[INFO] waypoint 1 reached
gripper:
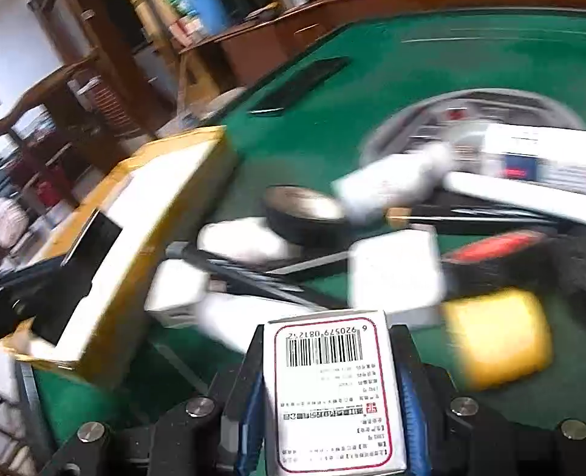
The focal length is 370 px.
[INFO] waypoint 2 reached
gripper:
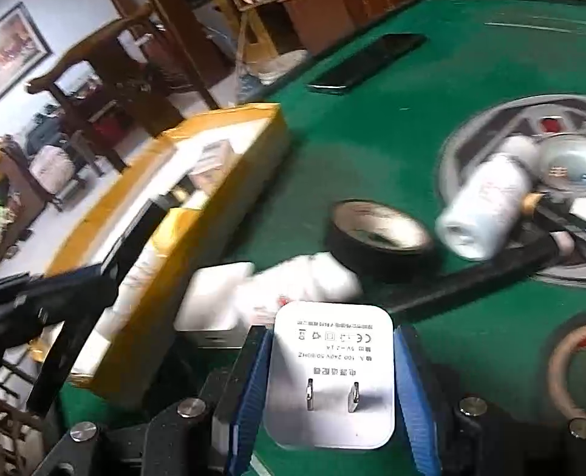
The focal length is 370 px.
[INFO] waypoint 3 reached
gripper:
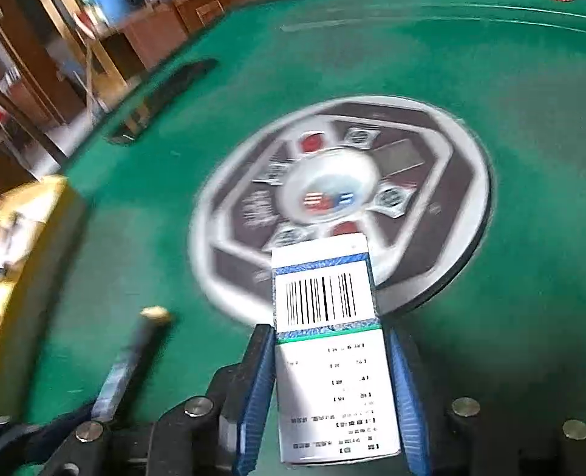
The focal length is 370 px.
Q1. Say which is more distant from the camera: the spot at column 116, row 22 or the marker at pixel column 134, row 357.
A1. The spot at column 116, row 22

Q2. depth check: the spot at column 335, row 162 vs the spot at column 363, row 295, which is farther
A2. The spot at column 335, row 162

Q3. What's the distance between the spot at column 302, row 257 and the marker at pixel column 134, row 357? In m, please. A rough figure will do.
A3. 0.13 metres

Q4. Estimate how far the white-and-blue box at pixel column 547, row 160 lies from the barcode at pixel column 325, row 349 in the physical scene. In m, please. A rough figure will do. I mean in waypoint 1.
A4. 0.18 metres

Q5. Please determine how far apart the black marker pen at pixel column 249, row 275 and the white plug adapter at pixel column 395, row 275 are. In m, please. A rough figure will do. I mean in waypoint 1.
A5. 0.09 metres

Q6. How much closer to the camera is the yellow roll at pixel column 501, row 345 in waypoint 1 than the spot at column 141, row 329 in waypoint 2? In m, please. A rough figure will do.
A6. 0.10 metres

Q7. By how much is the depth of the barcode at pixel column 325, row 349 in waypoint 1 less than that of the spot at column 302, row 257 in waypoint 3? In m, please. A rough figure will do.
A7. 0.04 metres

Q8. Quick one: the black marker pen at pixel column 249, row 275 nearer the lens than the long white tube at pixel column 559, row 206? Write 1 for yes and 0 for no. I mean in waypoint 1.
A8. 0

